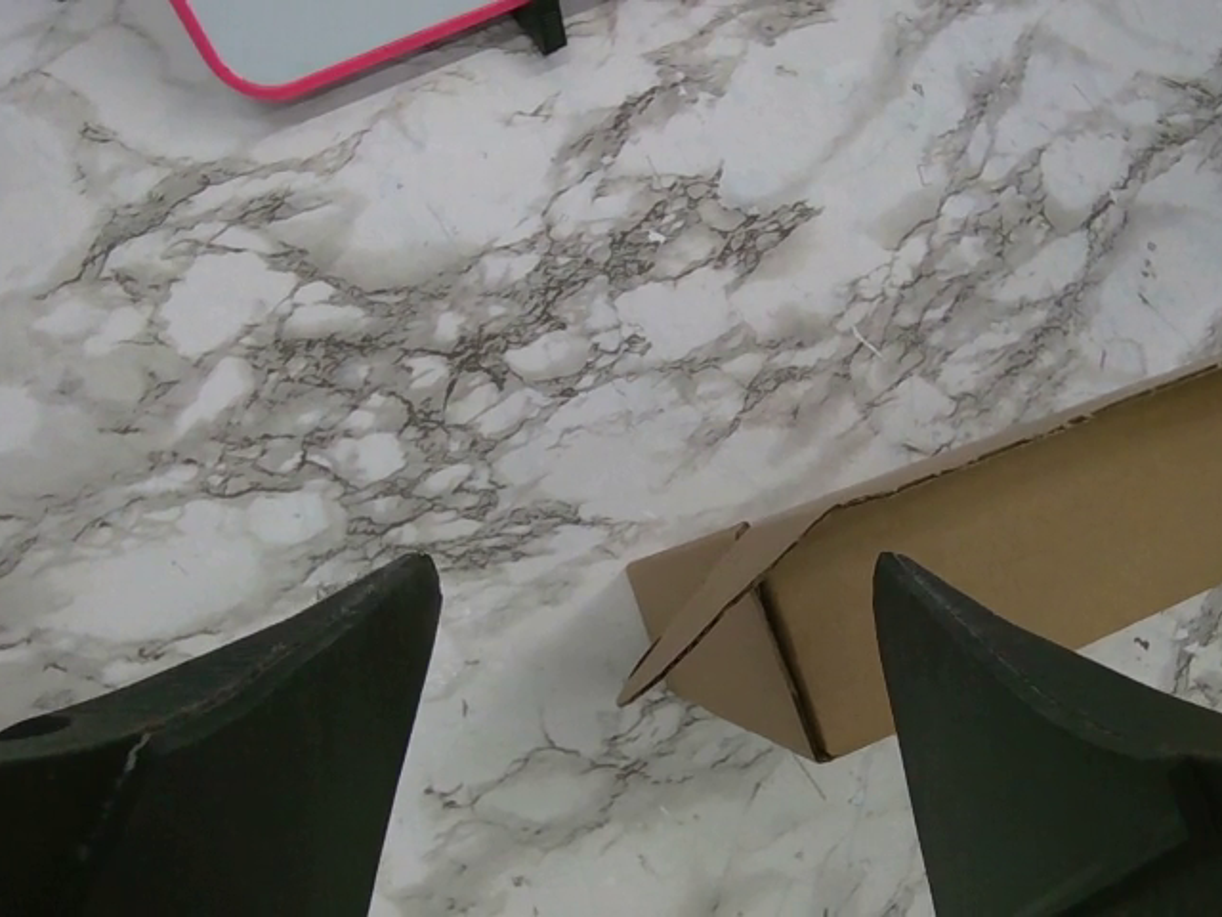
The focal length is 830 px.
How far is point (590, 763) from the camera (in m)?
0.36
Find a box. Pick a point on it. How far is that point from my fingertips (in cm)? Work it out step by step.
Where the fingertips would meet: at (652, 573), depth: about 14.9 cm
Box: at (1087, 516), depth: about 22.6 cm
Ahead = object depth - fingertip depth = 22.6 - 14.9 = 7.7 cm
Right of the fingertips: about 11.5 cm
Down from the fingertips: about -0.6 cm
Distance = sqrt(ahead^2 + right^2 + down^2) = sqrt(7.7^2 + 11.5^2 + (-0.6)^2) = 13.9 cm
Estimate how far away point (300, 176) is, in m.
0.38
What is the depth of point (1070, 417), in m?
0.23
